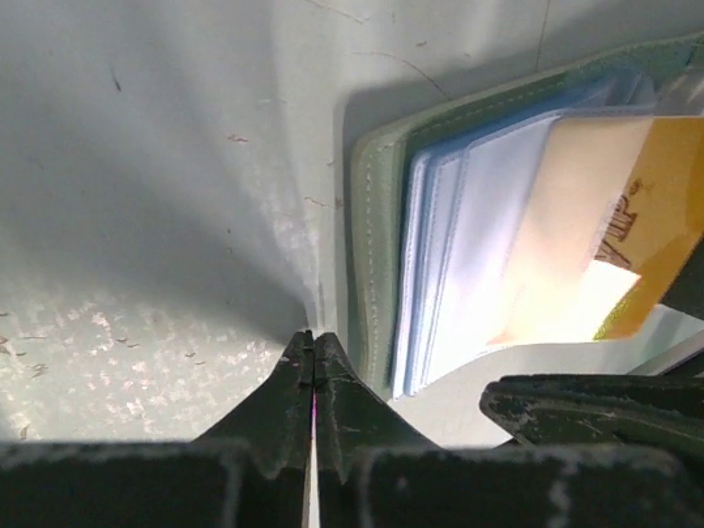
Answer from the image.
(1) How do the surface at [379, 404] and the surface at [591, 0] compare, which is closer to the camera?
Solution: The surface at [379, 404]
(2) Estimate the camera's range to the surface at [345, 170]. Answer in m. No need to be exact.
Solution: 0.12 metres
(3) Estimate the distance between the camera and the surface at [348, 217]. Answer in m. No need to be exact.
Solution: 0.13 metres
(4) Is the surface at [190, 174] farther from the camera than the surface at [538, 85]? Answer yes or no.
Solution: No
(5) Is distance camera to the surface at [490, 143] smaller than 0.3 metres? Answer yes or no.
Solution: Yes
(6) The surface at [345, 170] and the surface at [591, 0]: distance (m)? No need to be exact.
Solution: 0.07 metres
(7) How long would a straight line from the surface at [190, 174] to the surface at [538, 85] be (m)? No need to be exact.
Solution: 0.08 metres
